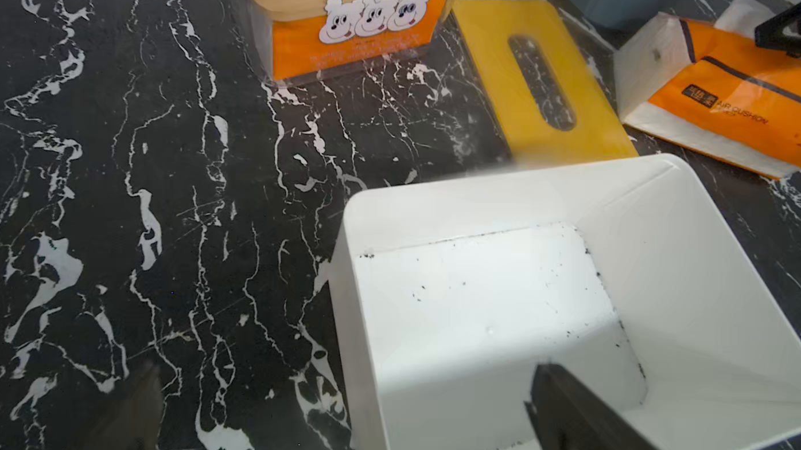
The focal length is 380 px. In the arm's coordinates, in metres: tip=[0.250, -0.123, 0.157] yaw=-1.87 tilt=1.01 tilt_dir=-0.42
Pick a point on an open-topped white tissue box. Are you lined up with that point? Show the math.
Open-topped white tissue box: pixel (707, 308)
Spot straight below the gripper: (306, 398)
Offset right in the picture: about 0.219 m
Offset up in the picture: about 0.040 m
Picture right, in the arm's axes = (cos(yaw), sin(yaw)) = (cos(-1.87), sin(-1.87)) = (-0.295, -0.956)
Picture up, in the arm's axes = (-sin(yaw), cos(yaw)) = (0.956, -0.295)
Move = offset right * picture right + offset up * picture up = 0.219 * (-0.295, -0.956) + 0.040 * (0.956, -0.295) = (-0.026, -0.221) m
Target = tip + move = (0.250, -0.123) + (-0.026, -0.221) = (0.224, -0.344) m
Distance to move = sqrt((-0.026)^2 + (-0.221)^2) = 0.223 m
Lined up (within 0.02 m)? 0.223 >= 0.02, so no
